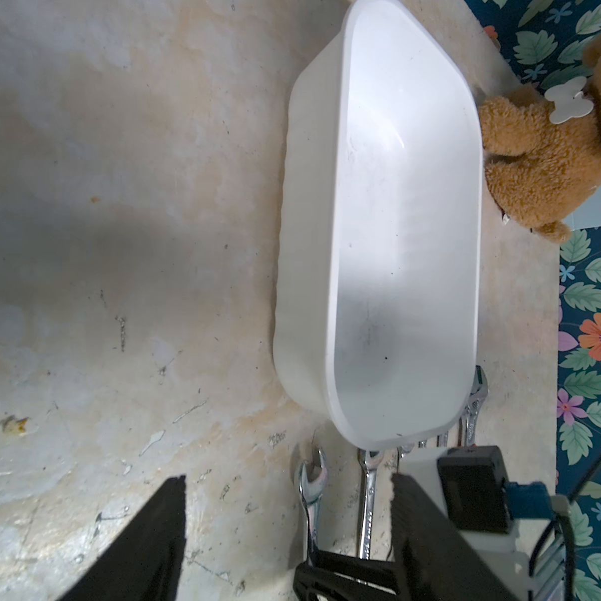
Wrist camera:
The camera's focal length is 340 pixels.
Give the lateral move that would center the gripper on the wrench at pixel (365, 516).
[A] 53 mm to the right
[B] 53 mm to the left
[A] 53 mm to the right
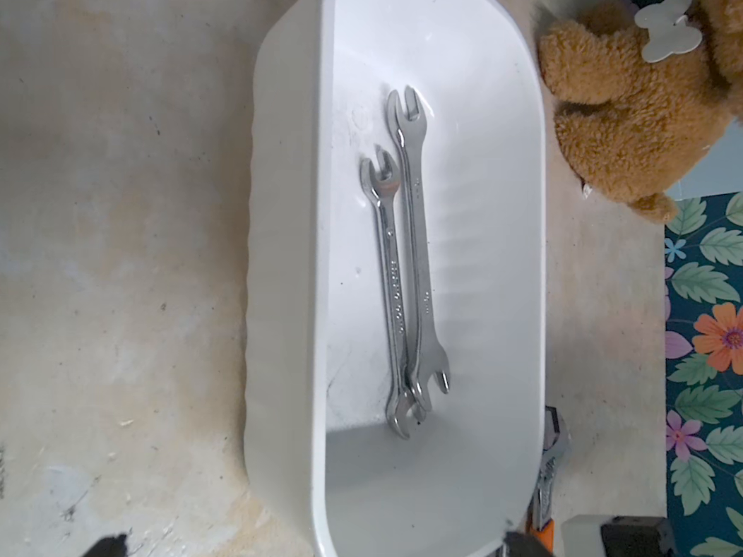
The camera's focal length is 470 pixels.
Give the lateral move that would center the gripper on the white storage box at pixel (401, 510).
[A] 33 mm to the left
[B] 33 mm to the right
[B] 33 mm to the right
